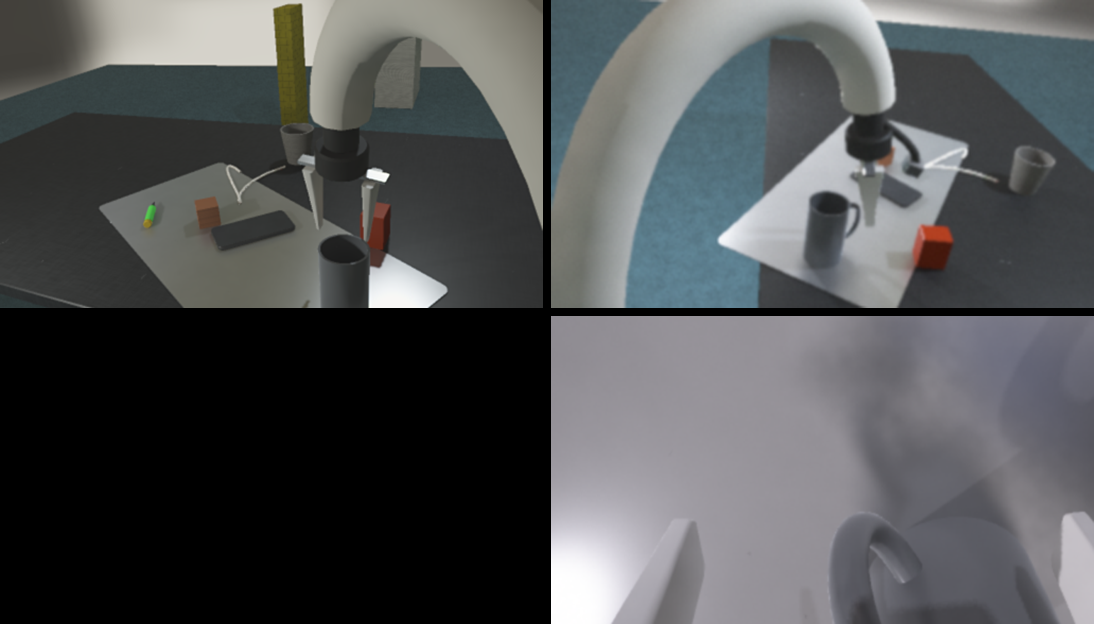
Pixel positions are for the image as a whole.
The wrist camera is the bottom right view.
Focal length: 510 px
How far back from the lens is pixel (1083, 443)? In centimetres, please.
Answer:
16.8 cm
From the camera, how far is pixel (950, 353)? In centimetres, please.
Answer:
16.1 cm
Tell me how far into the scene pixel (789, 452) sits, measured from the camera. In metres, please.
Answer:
0.180 m
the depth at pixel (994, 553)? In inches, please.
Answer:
6.3 in
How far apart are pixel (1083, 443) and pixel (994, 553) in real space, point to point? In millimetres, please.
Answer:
54 mm
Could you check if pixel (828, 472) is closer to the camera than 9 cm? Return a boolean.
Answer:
False
